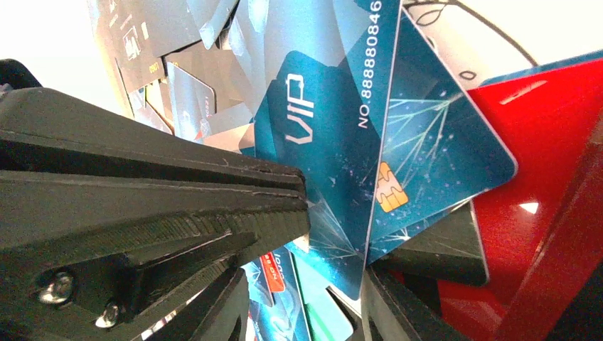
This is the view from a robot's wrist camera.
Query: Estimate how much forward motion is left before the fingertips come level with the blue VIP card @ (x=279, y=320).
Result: Approximately 1.2 in
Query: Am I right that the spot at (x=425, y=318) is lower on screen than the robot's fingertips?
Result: Yes
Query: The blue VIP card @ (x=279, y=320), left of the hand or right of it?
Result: Left
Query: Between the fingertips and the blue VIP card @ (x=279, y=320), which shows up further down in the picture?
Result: The blue VIP card @ (x=279, y=320)
